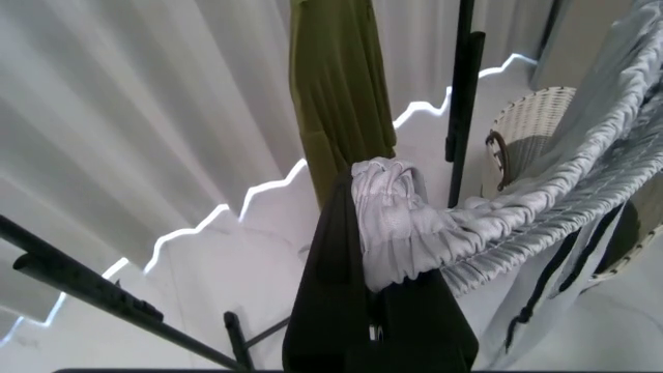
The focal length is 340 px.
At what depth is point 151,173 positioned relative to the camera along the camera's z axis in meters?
1.135

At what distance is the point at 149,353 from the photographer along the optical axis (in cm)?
108.0

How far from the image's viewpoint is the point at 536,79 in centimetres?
147.2

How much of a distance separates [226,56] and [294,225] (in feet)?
2.067

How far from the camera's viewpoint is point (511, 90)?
1.516 metres

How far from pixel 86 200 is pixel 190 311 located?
48.8cm

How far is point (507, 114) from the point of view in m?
0.836

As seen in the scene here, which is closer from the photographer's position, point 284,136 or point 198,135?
point 198,135

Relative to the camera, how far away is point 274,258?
1213 millimetres

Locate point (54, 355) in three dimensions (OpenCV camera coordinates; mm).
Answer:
(-931, 571, 1140)

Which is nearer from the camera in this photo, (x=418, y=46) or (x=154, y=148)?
(x=154, y=148)

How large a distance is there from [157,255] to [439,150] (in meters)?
1.195

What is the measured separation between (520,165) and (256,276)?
0.927 m

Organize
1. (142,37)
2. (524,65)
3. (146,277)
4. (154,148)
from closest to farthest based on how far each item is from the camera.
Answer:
1. (142,37)
2. (154,148)
3. (146,277)
4. (524,65)

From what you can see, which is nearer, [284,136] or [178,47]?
[178,47]

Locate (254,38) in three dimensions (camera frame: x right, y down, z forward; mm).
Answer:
(-222, -445, 1004)

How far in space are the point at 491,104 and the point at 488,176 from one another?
85.5cm

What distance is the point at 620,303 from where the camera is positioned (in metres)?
0.906

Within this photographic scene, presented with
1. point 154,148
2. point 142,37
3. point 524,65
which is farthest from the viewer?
point 524,65

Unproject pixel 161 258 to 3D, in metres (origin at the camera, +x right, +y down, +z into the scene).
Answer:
(-0.647, 0.273, 1.299)

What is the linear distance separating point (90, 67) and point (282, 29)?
0.527m

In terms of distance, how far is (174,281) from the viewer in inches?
48.29

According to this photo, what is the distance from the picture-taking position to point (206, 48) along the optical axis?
96.1cm
